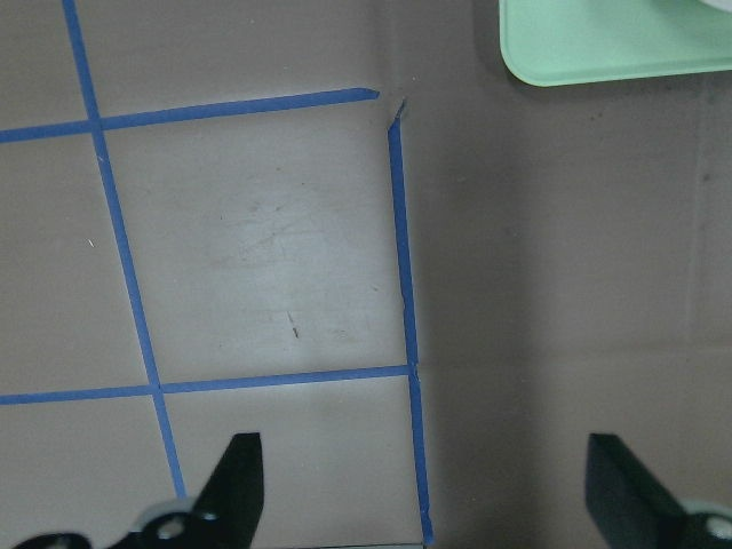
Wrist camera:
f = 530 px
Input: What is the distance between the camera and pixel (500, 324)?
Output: ~0.468 m
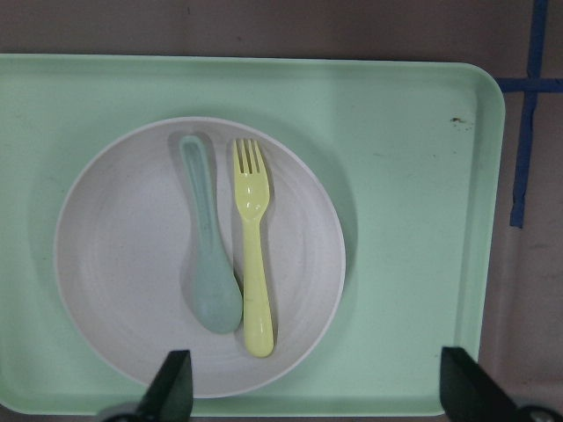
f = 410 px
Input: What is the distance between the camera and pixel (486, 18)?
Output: ~0.282 m
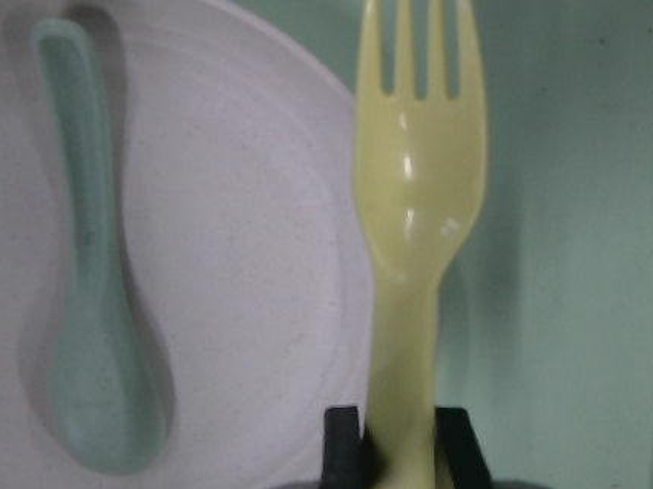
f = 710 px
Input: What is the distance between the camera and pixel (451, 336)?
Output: ~0.238 m
